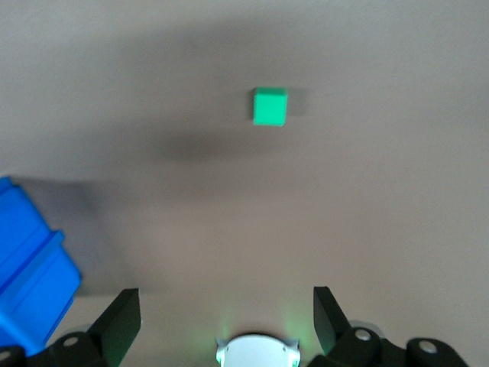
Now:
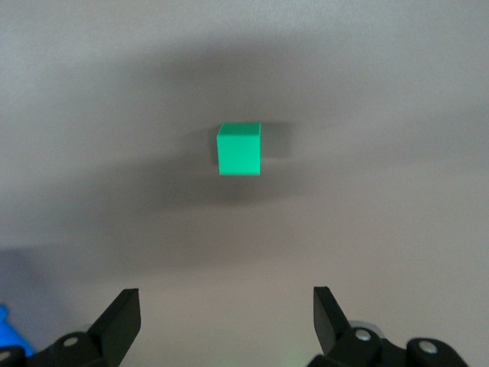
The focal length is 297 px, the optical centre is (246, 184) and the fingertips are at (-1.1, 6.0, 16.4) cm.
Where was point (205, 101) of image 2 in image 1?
[245, 69]
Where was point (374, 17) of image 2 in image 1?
[374, 14]
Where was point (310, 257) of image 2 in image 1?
[311, 200]
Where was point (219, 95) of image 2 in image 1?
[257, 65]
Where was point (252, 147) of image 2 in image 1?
[281, 104]
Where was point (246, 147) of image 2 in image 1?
[276, 104]
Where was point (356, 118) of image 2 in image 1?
[358, 89]
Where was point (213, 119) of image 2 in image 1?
[250, 83]
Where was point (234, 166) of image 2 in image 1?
[266, 118]
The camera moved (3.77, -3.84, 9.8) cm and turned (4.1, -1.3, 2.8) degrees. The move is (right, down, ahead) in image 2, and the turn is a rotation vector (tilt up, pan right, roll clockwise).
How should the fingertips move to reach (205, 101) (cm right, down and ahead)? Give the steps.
Match in image 1: (245, 69)
Lens distortion: small
Without the rotation = (245, 69) rotated by (-4.1, 1.3, -2.8) degrees = (247, 93)
Parallax in x = 247 - 205 = 42 px
Pixels from centre = 247 - 246 = 1 px
Depth = (focal length × move right - pixels from centre × move ahead) / parallax = (297 × 3.77 - 1 × 9.8) / 42 = (1119.69 - 9.8) / 42 = 1109.89 / 42 = 26.4 cm
Right of the camera = (x - centre x) × depth / focal length = (205 - 246) × 26.4 / 297 = -3.6 cm
Down from the camera = (y - centre y) × depth / focal length = (101 - 184) × 26.4 / 297 = -7.4 cm
Offset = (right, down, depth) - fingertips = (-3.6, -7.4, 26.4) - (-1.1, 6.0, 16.4) = (-2.5, -13.4, 10.0) cm
Would the fingertips close on that exact spot? no
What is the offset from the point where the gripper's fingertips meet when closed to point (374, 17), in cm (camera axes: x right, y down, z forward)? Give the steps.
Match in image 1: (374, 14)
Lens distortion: small, but the shift is too small to rely on once the turn is undone
Depth by eye ≈ 22.1 cm
Right of the camera ≈ 9.7 cm
Down from the camera ≈ -12.6 cm
Offset = (right, down, depth) - fingertips = (9.7, -12.6, 22.1) - (-1.1, 6.0, 16.4) = (10.8, -18.6, 5.7) cm
Would the fingertips close on that exact spot? no
